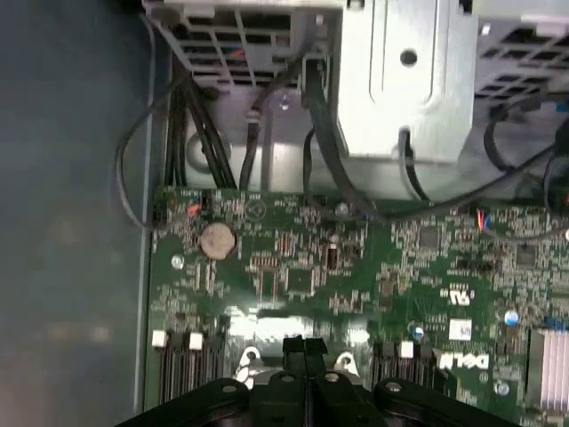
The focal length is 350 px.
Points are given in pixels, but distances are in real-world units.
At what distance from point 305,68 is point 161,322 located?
0.16 m

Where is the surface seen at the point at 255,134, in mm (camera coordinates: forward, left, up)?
(222, 18, 52)

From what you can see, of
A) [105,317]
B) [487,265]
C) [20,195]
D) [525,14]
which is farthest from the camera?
[487,265]

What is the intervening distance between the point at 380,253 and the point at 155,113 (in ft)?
0.51

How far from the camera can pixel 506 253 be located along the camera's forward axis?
20.6cm

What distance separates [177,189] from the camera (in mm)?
208

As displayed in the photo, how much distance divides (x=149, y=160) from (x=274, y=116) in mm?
80

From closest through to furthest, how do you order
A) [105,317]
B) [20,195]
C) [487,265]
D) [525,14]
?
[20,195], [525,14], [105,317], [487,265]

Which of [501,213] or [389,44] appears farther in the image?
[501,213]

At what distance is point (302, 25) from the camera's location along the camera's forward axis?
140 millimetres

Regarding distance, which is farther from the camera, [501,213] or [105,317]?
[501,213]

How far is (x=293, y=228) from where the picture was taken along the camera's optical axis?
208 mm

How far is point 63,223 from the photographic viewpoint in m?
0.13

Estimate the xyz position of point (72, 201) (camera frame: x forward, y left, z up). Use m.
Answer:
(0.132, 0.080, 0.006)

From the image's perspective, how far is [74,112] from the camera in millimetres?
131

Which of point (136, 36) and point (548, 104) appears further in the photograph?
point (548, 104)

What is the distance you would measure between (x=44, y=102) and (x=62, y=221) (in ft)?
0.14

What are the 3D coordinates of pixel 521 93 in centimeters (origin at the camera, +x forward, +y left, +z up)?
(19.6, -13.4, 7.0)

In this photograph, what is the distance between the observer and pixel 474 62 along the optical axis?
0.405ft

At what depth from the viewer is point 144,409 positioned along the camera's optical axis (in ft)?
0.68

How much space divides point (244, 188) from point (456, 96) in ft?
0.43

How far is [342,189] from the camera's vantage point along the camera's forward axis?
151 mm

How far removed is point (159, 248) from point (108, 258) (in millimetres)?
45
